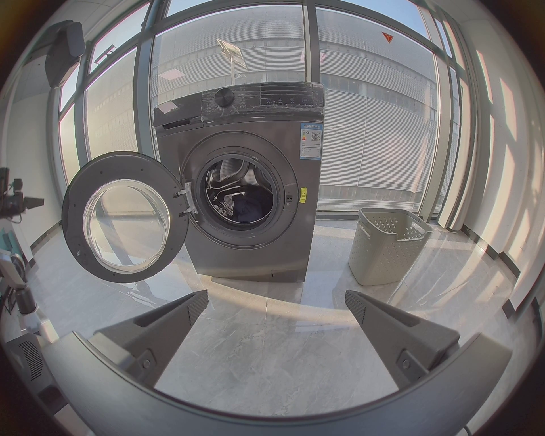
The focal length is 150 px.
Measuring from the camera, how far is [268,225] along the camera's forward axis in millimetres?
564

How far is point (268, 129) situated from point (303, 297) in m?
0.709

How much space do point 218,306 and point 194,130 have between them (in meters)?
0.723

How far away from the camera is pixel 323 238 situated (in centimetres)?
107.2

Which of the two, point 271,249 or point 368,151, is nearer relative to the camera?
point 271,249

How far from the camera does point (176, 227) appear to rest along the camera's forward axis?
0.489 m

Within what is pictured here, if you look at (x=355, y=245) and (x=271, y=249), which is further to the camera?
(x=355, y=245)

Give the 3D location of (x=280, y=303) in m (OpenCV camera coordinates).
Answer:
(0.028, 0.398, 0.622)

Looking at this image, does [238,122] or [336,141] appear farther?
[336,141]

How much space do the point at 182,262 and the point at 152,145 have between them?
1151mm

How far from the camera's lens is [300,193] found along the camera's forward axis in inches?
19.35

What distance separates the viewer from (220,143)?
42.9 cm

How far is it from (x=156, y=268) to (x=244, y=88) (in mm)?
684

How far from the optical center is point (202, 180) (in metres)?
0.499

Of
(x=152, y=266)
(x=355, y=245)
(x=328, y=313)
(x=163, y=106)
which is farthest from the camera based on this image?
(x=355, y=245)

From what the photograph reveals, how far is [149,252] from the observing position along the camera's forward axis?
1.373 ft

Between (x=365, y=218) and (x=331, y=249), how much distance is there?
1.319ft

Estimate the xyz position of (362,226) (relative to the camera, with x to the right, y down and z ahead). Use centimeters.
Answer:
(42.9, 4.5, 65.5)

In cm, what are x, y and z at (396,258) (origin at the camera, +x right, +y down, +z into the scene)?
(58.6, 19.5, 56.6)

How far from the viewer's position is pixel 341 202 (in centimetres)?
130.8

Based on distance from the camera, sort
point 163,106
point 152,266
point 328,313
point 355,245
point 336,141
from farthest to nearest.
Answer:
1. point 336,141
2. point 355,245
3. point 328,313
4. point 152,266
5. point 163,106

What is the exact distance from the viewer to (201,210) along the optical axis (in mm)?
551

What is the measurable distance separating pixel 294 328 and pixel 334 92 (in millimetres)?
1457
